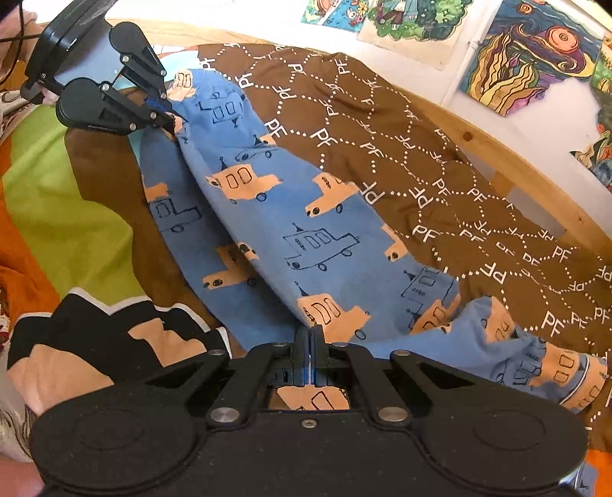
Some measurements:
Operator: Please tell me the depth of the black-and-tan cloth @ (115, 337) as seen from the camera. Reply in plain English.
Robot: Measured from the camera, the black-and-tan cloth @ (115, 337) is 5.0 inches away.
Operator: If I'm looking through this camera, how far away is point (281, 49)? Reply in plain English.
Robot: The camera's distance to point (281, 49) comes out to 16.5 inches.
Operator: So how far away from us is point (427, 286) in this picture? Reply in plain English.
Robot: The distance from the camera to point (427, 286) is 10.1 inches.
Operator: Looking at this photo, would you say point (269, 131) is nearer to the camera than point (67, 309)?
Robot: No
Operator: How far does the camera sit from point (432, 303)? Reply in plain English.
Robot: Point (432, 303) sits 9.5 inches from the camera.
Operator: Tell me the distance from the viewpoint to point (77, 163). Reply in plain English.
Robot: The distance between the lens and point (77, 163) is 7.7 inches.
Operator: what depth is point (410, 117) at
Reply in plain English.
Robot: The distance between the lens and point (410, 117) is 17.7 inches.
